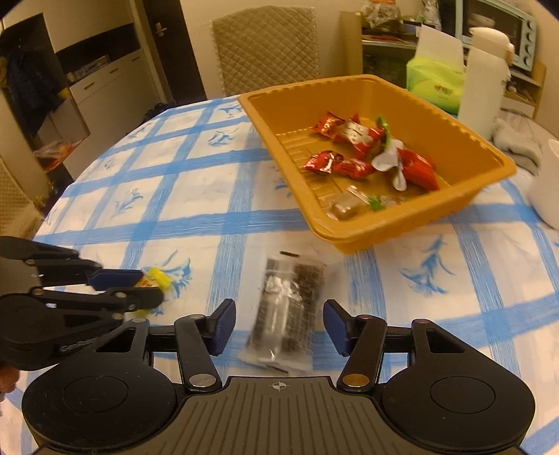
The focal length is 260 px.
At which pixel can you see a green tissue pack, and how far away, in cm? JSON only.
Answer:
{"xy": [434, 84], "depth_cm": 34.3}

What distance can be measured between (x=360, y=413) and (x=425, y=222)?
21.1 centimetres

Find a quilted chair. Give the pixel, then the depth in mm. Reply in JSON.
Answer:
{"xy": [265, 49], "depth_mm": 876}

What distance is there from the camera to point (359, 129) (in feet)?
0.898

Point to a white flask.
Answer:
[483, 74]

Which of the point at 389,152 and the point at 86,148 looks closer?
the point at 389,152

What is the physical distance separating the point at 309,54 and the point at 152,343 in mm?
1154

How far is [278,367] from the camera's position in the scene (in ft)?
0.510

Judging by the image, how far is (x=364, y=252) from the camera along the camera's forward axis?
0.701ft

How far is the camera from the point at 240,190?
28.7cm

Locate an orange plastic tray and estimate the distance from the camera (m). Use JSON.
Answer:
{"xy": [448, 201], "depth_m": 0.153}

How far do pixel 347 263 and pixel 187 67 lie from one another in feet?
10.686

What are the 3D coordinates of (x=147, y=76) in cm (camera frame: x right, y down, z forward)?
(-152.0, -191.2, 229.8)

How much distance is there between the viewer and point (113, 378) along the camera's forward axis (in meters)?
0.050

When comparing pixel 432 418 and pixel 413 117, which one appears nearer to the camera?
pixel 432 418

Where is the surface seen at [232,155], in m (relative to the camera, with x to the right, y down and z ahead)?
(-0.064, -0.117, 0.337)

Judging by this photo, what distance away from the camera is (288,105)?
33.2 centimetres

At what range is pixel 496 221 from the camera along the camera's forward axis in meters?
0.209

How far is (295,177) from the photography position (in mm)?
183

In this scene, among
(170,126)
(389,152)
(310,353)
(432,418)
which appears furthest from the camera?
(170,126)

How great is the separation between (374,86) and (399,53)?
100.4 centimetres
